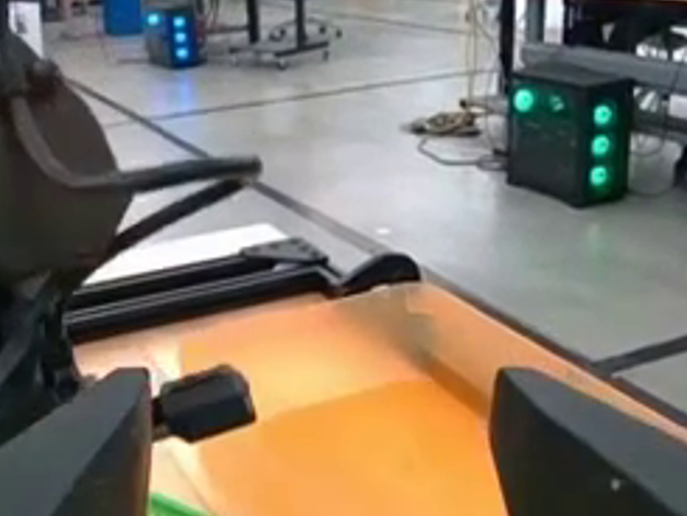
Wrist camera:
The distance from the surface at (407, 492) to the surface at (60, 276) is 28 centimetres.
Along the camera's viewing axis, the surface at (206, 349) is 58 centimetres out.
The distance between the camera and the surface at (517, 503) comes out to 10 centimetres.
The range from the camera to the surface at (194, 455) is 54 centimetres.
The distance from the camera to the surface at (217, 489) is 51 centimetres.
